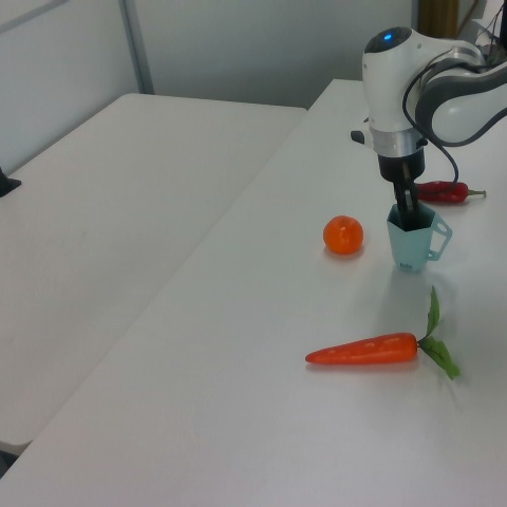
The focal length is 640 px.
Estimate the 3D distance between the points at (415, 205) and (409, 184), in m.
0.036
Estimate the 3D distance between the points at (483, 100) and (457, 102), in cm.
3.3
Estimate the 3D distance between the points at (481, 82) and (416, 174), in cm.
23.0
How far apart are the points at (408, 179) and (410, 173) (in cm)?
1.0
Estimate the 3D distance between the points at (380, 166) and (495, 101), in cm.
25.0
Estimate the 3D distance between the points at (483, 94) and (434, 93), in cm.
6.2
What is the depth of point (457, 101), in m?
0.840
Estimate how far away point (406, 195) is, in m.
1.055
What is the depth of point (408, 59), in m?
0.907
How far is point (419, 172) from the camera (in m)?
1.041
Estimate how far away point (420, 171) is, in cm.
104.1
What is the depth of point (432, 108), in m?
0.856
